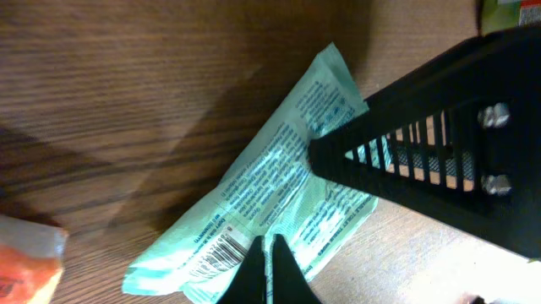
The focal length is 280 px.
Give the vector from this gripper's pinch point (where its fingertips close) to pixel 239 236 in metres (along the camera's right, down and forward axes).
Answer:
(-0.013, 0.003, 0.024)

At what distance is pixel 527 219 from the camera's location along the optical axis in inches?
3.06

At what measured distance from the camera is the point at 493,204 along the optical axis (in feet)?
0.270

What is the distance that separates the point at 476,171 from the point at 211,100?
0.100 meters

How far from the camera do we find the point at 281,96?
13.7cm

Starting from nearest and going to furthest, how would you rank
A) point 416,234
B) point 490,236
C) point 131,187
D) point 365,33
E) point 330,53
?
1. point 490,236
2. point 131,187
3. point 330,53
4. point 365,33
5. point 416,234

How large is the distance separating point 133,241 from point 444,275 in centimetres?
33.7

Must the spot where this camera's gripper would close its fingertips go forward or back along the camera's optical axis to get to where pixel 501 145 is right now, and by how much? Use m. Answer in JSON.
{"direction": "back", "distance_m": 0.018}

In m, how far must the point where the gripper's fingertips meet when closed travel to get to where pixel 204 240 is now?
0.035

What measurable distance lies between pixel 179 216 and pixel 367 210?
3.64 inches

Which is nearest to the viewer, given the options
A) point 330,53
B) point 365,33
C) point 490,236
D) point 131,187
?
point 490,236

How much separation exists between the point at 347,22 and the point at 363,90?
0.133 ft

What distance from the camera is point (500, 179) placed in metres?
0.080

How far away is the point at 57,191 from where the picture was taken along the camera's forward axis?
9.6 centimetres

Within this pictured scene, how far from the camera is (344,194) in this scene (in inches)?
5.31

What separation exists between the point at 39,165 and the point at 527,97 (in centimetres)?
14.7

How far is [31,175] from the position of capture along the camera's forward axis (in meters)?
0.091

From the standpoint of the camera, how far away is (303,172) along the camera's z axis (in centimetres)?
12.5

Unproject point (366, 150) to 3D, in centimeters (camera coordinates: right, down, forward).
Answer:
(3.7, -0.1, 10.8)

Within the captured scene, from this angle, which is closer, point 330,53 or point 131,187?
point 131,187

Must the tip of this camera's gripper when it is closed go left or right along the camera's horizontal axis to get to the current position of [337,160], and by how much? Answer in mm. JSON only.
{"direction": "right", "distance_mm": 28}

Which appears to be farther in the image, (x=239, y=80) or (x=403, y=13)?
(x=403, y=13)

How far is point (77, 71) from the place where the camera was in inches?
3.62

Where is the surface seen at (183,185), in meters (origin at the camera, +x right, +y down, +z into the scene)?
(-0.039, 0.015, 0.121)

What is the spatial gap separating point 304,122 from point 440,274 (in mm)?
293

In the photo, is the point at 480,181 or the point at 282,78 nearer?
the point at 480,181

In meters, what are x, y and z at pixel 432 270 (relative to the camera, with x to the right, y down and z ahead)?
(0.171, 0.126, 0.289)
